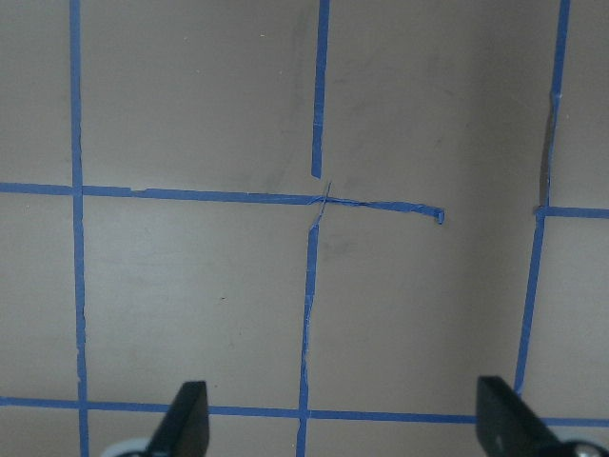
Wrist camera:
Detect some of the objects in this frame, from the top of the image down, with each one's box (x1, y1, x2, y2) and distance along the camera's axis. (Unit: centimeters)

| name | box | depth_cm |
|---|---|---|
| blue tape | [311, 0, 330, 179] | 44.4 |
| blue tape | [545, 0, 570, 206] | 43.9 |
| blue tape | [69, 0, 88, 457] | 45.3 |
| blue tape | [0, 183, 72, 195] | 45.2 |
| blue tape | [83, 186, 444, 224] | 46.0 |
| blue tape | [545, 207, 609, 219] | 46.1 |
| blue tape | [0, 397, 80, 409] | 48.6 |
| blue tape | [87, 402, 169, 413] | 48.8 |
| blue tape | [209, 406, 300, 419] | 49.1 |
| blue tape | [310, 410, 476, 424] | 49.2 |
| blue tape | [542, 418, 609, 427] | 49.6 |

